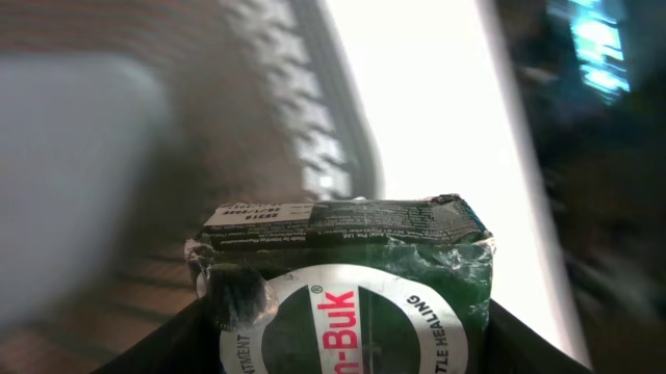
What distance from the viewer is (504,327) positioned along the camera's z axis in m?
0.066

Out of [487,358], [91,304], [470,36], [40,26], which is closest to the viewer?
[487,358]

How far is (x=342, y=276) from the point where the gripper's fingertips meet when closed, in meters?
0.033

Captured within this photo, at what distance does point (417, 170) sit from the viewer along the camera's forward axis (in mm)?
468

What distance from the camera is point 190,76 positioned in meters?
0.397

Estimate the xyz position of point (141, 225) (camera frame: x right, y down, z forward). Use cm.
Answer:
(-22.3, 4.4, 38.5)

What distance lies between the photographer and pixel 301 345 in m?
0.071

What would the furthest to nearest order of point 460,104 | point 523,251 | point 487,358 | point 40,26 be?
1. point 523,251
2. point 460,104
3. point 40,26
4. point 487,358

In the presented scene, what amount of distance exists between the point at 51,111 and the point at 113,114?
0.058m

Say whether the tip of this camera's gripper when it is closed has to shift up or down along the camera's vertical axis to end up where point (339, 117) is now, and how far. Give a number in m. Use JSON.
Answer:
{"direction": "up", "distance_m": 0.102}

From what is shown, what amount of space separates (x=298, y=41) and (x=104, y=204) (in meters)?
0.267

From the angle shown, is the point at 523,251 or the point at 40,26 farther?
the point at 523,251

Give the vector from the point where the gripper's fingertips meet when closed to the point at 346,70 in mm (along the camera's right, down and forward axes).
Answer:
(12, -153, 246)

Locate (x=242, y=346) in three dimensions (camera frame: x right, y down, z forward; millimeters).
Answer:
(-20, 34, 72)

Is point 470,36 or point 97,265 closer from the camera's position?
point 97,265

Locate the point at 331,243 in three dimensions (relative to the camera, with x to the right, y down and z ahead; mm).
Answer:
(-1, 11, 67)

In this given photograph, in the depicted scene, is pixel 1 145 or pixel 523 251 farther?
pixel 523 251

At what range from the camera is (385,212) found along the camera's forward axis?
77 mm

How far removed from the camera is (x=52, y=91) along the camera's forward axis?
342 mm

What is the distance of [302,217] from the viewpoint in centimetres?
7.8

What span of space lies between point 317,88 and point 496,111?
27.7cm

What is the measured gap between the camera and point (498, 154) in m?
0.482

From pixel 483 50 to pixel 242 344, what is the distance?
19.15 inches

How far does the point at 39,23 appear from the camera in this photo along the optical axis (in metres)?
0.294

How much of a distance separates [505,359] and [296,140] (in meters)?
0.315

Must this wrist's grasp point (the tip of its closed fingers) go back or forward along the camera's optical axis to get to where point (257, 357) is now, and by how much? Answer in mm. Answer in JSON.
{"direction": "back", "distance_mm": 22}

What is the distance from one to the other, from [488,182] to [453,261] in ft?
1.589
